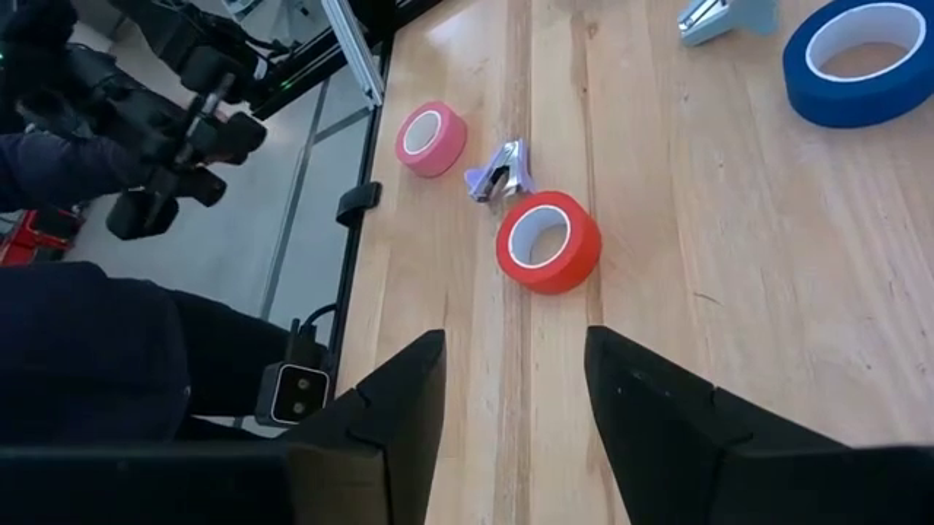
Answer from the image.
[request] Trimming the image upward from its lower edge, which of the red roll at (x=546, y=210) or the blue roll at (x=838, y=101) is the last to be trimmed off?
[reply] the blue roll
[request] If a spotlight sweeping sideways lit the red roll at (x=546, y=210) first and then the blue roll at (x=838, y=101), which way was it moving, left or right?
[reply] right
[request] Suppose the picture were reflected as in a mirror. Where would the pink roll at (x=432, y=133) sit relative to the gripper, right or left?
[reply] right
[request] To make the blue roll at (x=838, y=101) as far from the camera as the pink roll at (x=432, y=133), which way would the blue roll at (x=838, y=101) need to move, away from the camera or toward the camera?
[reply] away from the camera
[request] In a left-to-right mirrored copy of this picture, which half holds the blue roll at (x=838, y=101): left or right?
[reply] left
